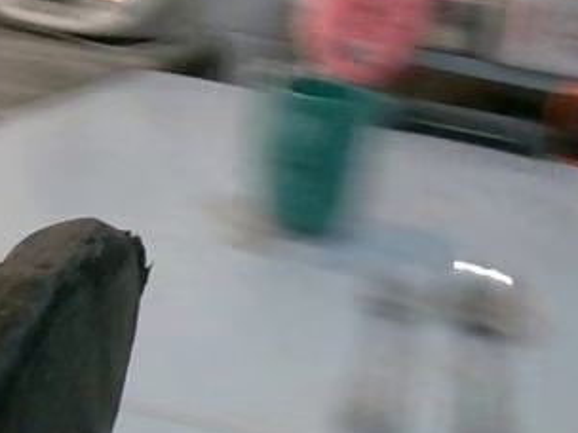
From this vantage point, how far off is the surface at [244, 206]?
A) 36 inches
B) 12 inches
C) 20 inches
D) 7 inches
C) 20 inches

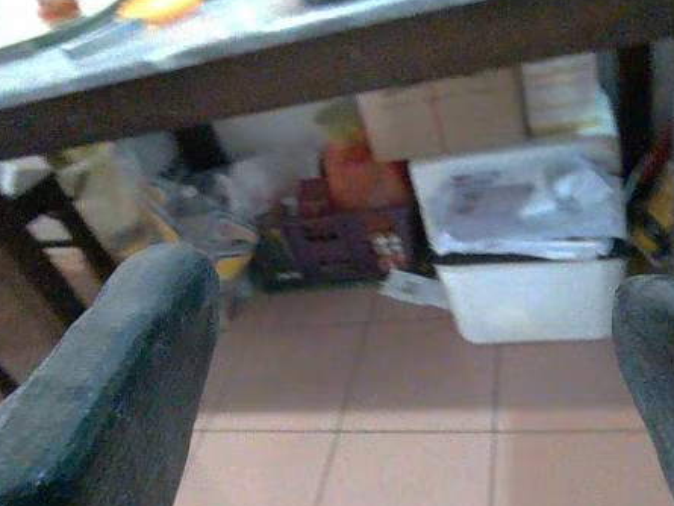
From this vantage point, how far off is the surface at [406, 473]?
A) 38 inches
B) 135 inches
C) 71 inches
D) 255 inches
A) 38 inches

